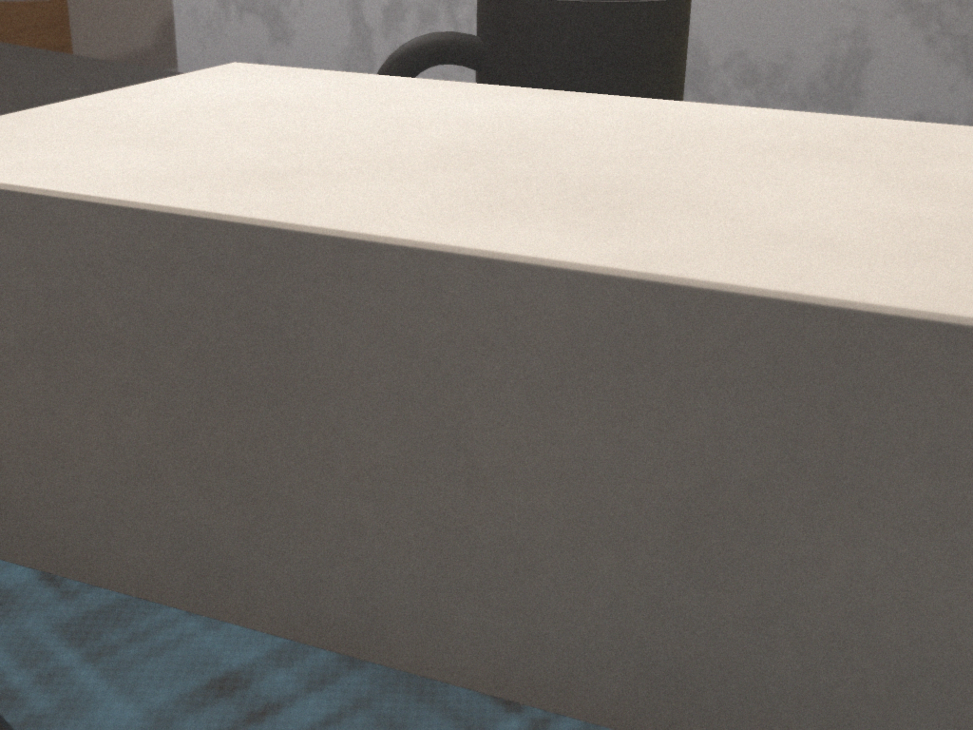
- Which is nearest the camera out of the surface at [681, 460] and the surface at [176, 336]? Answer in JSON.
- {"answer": "surface at [681, 460]"}
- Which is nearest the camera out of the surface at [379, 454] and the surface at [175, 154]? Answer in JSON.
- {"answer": "surface at [379, 454]"}
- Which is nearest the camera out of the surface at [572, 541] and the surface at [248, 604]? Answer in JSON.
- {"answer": "surface at [572, 541]"}
